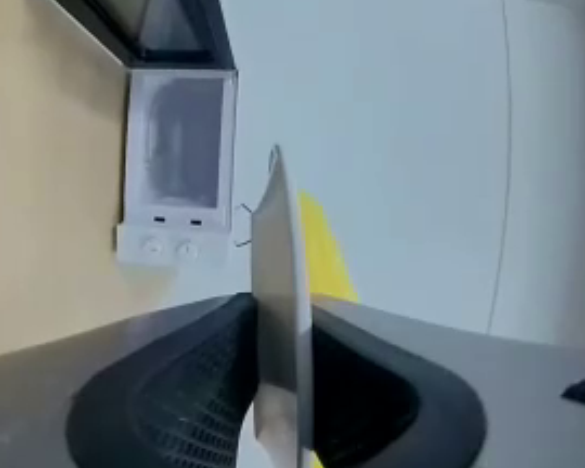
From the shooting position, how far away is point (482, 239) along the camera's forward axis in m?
1.307

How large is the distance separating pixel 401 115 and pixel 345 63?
0.285 m

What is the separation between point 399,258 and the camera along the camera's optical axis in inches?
50.52

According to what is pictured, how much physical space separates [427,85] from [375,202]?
0.486 metres

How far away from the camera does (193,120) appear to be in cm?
59.2

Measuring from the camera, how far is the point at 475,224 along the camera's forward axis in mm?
1284

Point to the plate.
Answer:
(282, 297)

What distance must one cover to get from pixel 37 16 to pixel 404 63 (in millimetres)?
1156

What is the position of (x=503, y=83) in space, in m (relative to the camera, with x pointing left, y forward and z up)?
(-0.890, 1.136, 0.560)

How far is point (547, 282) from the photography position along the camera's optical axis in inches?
56.06

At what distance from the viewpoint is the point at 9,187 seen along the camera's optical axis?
29.8 cm

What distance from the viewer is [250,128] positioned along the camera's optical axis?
1085 mm

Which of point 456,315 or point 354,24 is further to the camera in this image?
point 456,315

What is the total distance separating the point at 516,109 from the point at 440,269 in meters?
0.733

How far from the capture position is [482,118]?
116.5 centimetres

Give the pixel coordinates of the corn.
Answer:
[326,245]

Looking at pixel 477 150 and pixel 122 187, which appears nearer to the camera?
pixel 122 187

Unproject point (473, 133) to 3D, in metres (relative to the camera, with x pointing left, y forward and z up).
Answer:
(-0.724, 1.178, 0.360)

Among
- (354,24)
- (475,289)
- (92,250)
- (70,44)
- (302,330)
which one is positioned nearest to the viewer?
(302,330)
